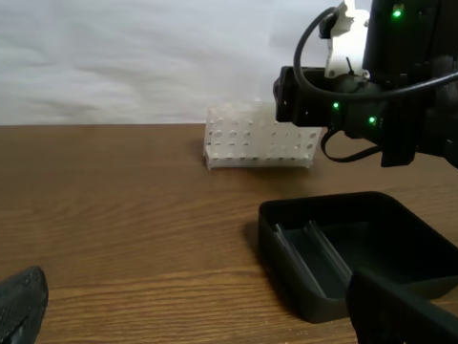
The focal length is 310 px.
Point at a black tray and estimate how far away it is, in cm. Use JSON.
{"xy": [385, 242], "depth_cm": 37.3}
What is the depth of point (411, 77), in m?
0.248
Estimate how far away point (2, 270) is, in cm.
30.0
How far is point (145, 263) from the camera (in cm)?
32.3
